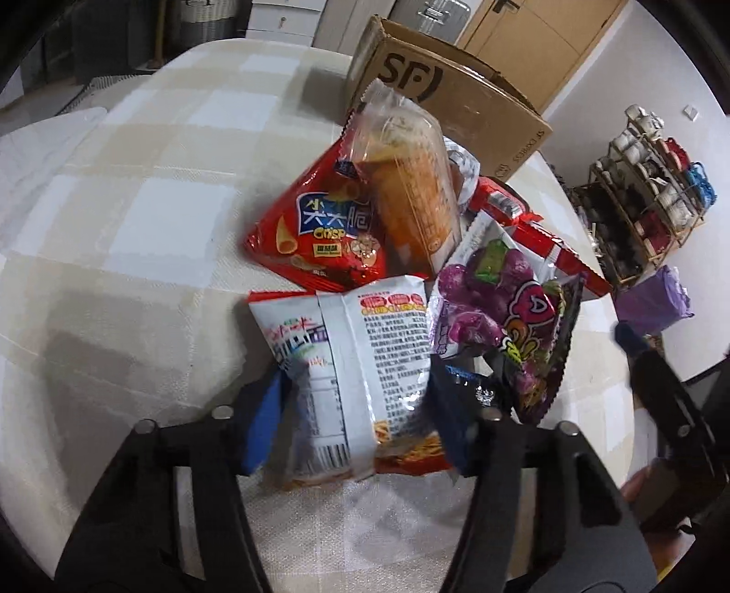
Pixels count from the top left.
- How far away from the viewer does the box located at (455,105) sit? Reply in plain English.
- Maybe 24.4 cm.
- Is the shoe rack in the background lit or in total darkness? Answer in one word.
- Lit
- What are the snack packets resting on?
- A table with a checked cloth
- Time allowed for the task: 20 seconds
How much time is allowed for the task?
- 20 seconds
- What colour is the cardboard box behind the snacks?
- Brown
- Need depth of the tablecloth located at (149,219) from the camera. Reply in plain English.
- 17.2 cm or so.
